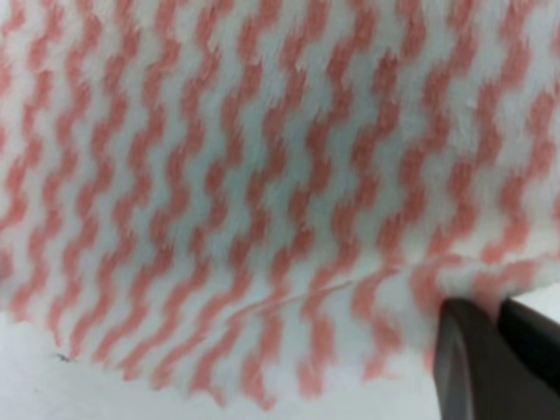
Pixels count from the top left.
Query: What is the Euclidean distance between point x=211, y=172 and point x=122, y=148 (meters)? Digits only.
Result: 0.03
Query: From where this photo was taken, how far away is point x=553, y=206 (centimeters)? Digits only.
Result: 14
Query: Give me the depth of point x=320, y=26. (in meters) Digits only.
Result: 0.15
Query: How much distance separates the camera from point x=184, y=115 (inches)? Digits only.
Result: 7
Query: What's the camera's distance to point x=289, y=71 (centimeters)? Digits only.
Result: 16
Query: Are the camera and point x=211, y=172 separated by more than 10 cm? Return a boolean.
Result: True
